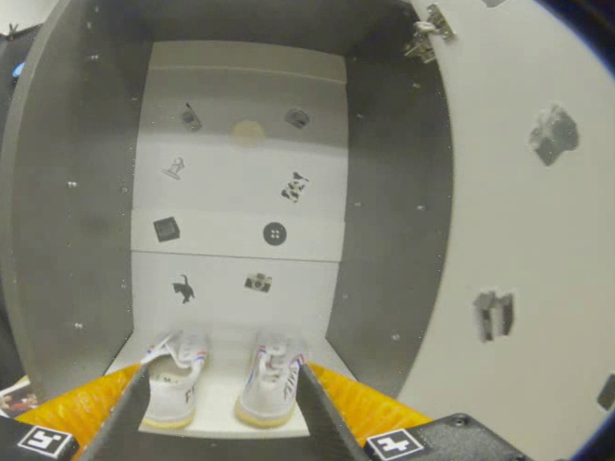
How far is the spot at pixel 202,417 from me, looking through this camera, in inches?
It's about 10.1 inches away.
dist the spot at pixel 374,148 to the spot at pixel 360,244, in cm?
About 16.0 centimeters.
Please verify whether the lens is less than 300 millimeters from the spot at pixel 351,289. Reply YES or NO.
NO.
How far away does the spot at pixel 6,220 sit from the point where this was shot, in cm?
Close to 12.7 centimeters.
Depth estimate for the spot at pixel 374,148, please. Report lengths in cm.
The camera is 41.2 centimeters from the spot at pixel 374,148.
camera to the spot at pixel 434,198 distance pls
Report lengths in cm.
It's about 27.7 centimeters away.
